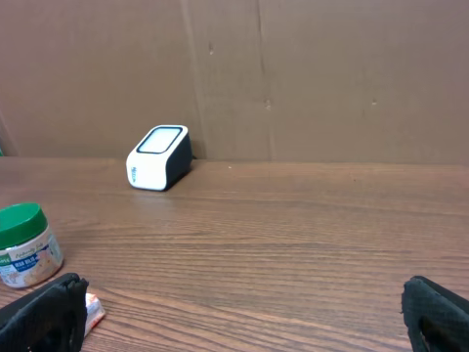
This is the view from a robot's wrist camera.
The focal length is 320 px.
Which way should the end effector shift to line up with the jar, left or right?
Left.
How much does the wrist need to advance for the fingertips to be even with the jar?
About 8.6 in.
